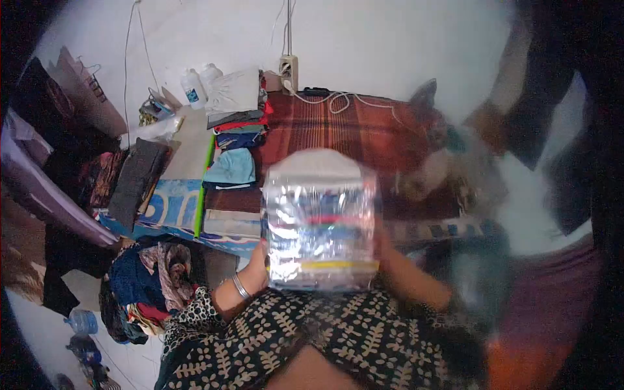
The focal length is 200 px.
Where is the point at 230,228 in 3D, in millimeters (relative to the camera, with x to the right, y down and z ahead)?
(-222, 78, 604)

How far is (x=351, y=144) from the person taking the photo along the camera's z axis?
67.4 centimetres

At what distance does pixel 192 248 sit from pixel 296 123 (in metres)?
0.823

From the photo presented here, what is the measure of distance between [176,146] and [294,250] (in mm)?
728

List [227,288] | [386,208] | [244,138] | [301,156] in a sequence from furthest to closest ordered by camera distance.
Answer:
[244,138]
[386,208]
[227,288]
[301,156]

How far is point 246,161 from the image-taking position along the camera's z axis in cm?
59.0

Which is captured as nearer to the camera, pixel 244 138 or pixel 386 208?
pixel 386 208

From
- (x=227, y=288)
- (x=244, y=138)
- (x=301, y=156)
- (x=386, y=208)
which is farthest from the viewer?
(x=244, y=138)

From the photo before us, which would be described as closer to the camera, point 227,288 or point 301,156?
point 301,156

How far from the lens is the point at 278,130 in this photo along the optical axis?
0.714 meters

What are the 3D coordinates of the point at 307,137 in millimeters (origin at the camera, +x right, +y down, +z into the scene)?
(23, -240, 695)

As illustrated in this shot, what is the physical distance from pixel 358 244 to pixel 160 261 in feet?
2.899

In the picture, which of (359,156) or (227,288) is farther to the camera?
(359,156)

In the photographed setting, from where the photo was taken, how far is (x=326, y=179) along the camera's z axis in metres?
0.262

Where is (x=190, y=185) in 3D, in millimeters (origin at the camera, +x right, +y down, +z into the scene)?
(-396, -64, 638)

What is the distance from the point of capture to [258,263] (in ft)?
1.090

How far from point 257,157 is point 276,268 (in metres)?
0.456

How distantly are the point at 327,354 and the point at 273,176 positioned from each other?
0.795 feet

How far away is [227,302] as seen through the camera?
30.5 cm

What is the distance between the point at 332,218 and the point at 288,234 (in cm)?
6.6

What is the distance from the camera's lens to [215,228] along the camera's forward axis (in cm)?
59.5

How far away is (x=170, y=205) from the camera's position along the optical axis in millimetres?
606

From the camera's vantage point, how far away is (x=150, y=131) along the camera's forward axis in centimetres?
76.0
